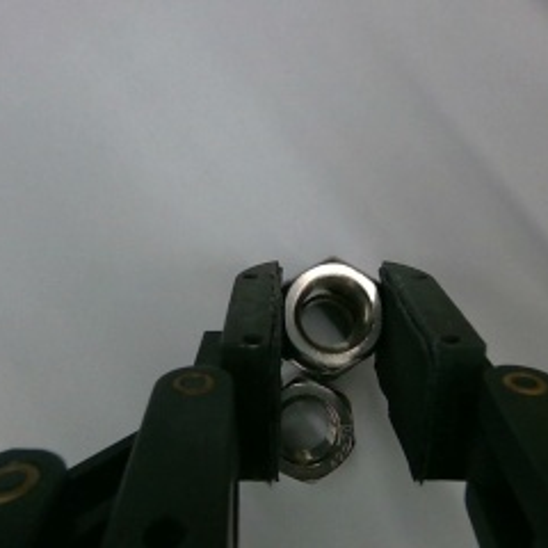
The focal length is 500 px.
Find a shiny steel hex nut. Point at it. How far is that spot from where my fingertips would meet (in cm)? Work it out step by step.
Where the fingertips would meet: pixel (328, 302), depth ≈ 11.2 cm
Shiny steel hex nut: pixel (332, 286), depth ≈ 9.9 cm
Forward = object depth − fingertip depth = 9.9 − 11.2 = -1.3 cm
Right of the fingertips ≈ 0.0 cm
Down from the fingertips ≈ -0.4 cm
Total distance = √(forward² + right² + down²) = √((-1.3)² + 0.0² + (-0.4)²) = 1.4 cm
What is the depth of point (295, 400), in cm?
9.3
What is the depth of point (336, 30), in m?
0.132
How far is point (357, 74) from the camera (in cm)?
13.1
